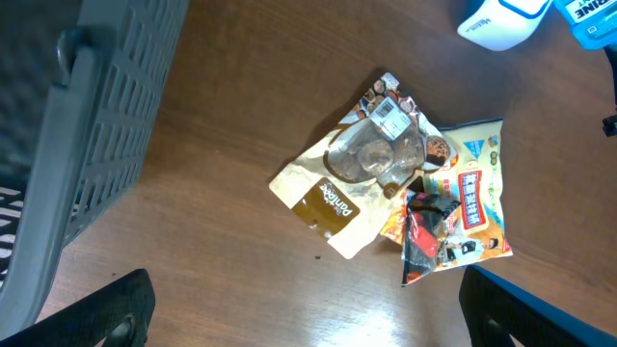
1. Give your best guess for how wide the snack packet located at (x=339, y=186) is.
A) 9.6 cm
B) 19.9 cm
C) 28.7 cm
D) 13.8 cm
D
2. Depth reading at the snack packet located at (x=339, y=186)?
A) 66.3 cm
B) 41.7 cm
B
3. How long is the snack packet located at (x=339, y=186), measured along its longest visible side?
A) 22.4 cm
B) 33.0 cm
A
